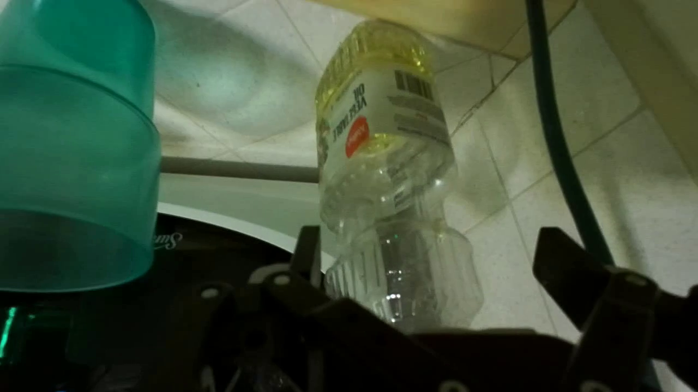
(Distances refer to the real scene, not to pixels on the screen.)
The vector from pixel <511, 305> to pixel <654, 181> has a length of 14 cm.
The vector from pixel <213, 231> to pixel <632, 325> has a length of 29 cm.
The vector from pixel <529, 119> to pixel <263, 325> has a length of 25 cm.
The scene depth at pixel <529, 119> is 29 cm.
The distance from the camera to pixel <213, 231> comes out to 32 cm.
